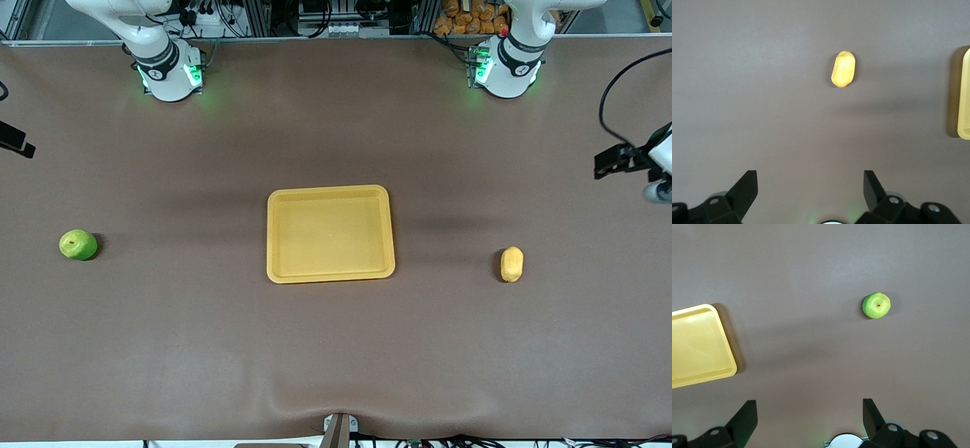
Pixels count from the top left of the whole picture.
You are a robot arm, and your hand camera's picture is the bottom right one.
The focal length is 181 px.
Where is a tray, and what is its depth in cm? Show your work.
Pixel: (700, 340)
Opposite edges: (690, 308), (705, 381)
Size in pixels = sqrt((705 - 690)**2 + (381 - 308)**2) = 75 px
Real size ~ 26.5 cm
Distance from the camera = focal length * real size / size in pixels = 181 * 26.5 / 75 = 64.0 cm
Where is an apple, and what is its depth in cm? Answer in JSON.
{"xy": [876, 305], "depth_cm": 52.7}
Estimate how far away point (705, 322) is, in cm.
62.7
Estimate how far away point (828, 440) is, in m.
0.725
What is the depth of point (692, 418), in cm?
73.1
